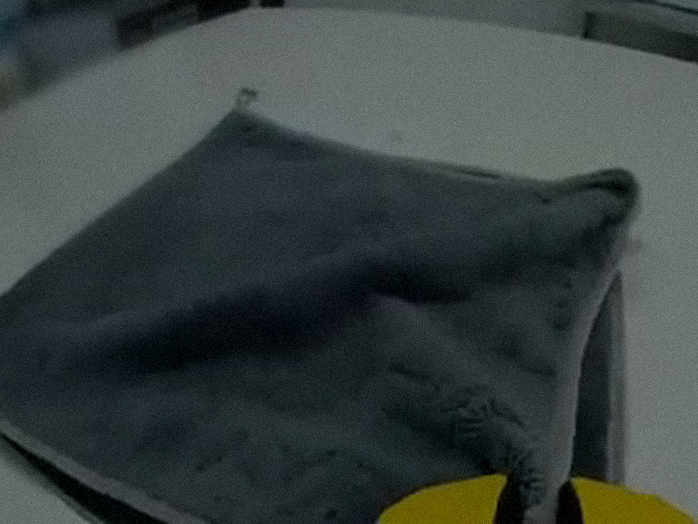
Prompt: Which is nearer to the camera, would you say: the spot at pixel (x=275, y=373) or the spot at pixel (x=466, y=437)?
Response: Pretty sure it's the spot at pixel (x=466, y=437).

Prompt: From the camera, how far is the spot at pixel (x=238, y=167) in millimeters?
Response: Approximately 404 mm.

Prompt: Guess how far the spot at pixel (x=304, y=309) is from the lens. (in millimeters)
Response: Roughly 255 mm from the viewpoint.

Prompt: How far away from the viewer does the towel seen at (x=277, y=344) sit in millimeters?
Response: Roughly 246 mm.

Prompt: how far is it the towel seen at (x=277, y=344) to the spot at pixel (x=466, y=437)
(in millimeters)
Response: Straight line: 105 mm.

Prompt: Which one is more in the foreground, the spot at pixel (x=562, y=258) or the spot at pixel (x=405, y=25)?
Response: That would be the spot at pixel (x=562, y=258).

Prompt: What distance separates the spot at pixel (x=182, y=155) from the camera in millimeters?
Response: The camera is 469 mm from the spot at pixel (x=182, y=155).

